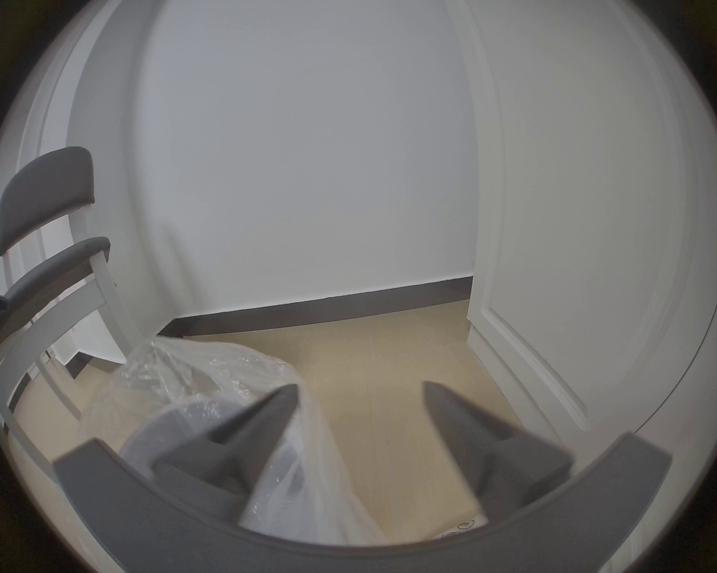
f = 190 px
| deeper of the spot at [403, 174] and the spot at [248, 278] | The spot at [248, 278] |
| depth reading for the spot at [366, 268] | 23.3in |
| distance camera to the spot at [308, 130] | 16.2in |
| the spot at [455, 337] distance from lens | 19.8in |
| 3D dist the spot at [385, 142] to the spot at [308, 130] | 8.2in |
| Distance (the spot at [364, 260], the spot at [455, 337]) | 13.7in |
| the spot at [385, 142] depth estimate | 17.3in |
